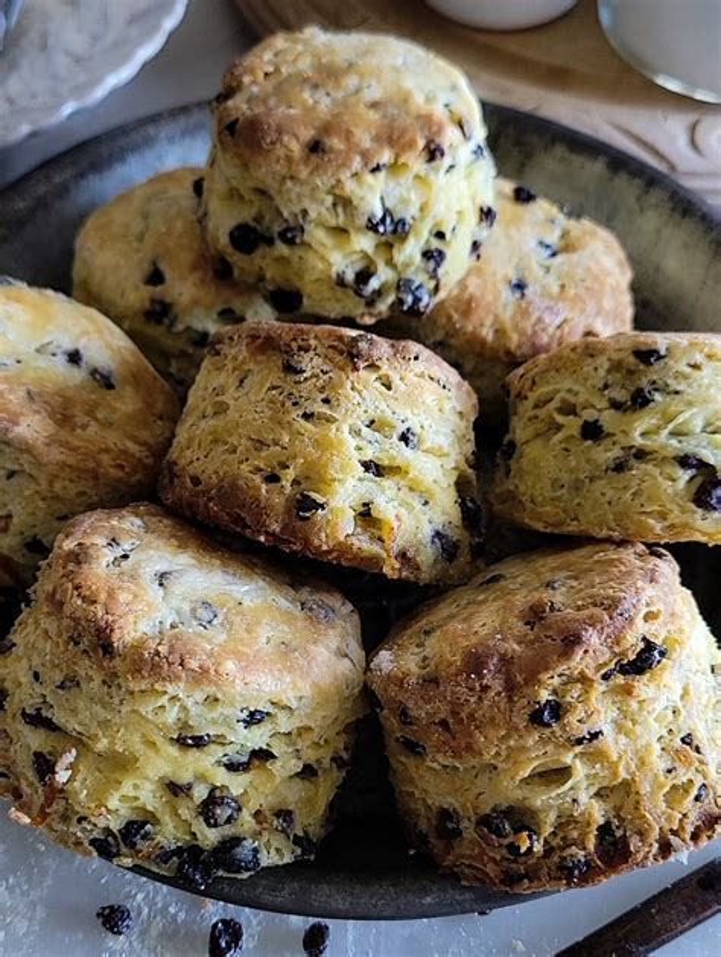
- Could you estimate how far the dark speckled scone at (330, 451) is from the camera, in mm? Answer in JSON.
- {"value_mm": 350}
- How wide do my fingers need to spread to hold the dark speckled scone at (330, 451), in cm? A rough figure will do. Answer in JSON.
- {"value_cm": 6}
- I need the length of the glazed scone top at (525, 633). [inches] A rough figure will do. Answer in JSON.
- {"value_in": 2}
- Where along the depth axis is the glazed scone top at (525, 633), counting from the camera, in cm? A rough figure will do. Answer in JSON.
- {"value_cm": 33}
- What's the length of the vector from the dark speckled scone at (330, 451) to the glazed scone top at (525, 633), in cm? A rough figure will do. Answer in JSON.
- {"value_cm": 5}
